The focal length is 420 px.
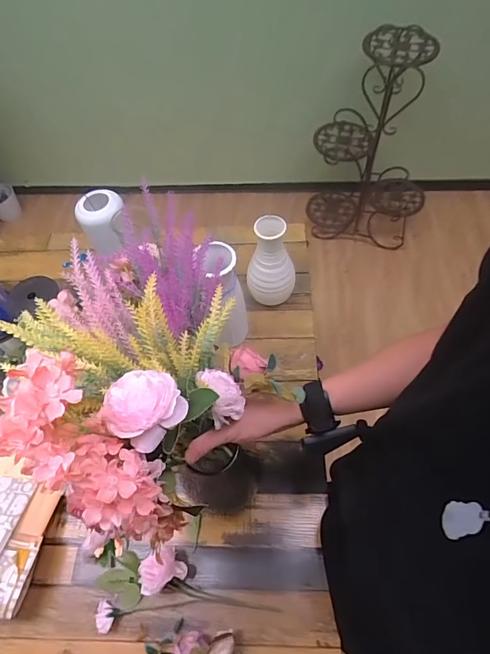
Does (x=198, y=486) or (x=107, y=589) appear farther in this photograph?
(x=107, y=589)

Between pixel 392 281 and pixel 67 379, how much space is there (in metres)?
1.721

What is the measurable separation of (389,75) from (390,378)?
1.275 metres

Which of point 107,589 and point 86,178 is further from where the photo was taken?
point 86,178

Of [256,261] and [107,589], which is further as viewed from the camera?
[256,261]

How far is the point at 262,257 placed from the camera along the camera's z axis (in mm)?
800

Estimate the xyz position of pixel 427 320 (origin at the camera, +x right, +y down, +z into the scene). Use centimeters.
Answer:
(74.4, -2.6, 169.8)

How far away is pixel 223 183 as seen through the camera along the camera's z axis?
2164mm

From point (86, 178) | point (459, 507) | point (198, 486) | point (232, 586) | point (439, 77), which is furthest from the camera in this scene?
point (86, 178)

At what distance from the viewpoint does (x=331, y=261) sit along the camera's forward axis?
75.84 inches

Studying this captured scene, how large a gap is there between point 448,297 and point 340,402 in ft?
4.680

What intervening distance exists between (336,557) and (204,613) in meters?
0.252

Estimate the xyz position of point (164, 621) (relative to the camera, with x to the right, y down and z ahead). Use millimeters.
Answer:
(-120, 441, 623)

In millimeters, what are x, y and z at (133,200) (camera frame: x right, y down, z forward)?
(-599, -684, 2243)

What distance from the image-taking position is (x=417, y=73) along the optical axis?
133.0 cm

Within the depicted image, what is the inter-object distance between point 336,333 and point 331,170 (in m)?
0.887

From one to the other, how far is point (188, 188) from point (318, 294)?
2.906ft

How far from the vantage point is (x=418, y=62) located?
4.373ft

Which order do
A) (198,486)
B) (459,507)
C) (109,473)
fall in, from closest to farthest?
(459,507) < (109,473) < (198,486)

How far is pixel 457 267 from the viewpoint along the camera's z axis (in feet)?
5.911

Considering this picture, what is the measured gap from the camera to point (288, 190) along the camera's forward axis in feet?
7.243

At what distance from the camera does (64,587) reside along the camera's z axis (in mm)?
654

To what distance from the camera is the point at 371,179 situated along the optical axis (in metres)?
2.002
